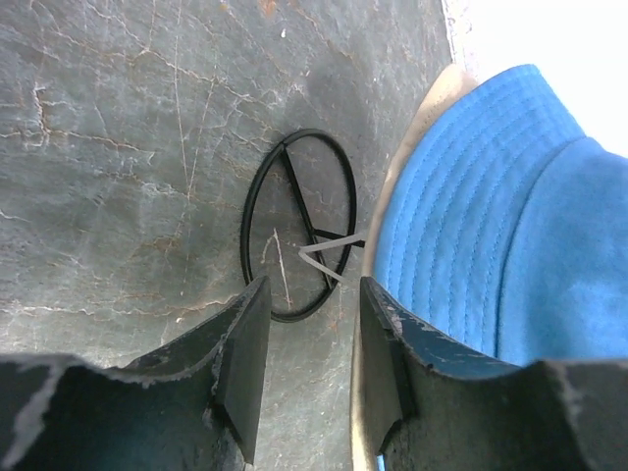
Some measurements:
Input: Estimate the distance between the camera and the point at 444,98.
Output: 18.1 cm
Input: How far does the camera sit from the point at 337,155?
Output: 31.0 cm
Input: Please verify whether the lens is less than 7.3 cm from the point at 406,225. Answer yes or no.
Output: no
Input: Estimate the distance between the camera and the point at 593,353.
Output: 14.1 cm
Input: Are the camera and the point at 596,124 less than 30 cm apart? Answer yes or no.
Output: no
Input: From this vantage point, how far off is the point at 259,197?
Output: 24.0 cm
Input: camera to the point at 255,155 distance pls
Output: 23.1 cm
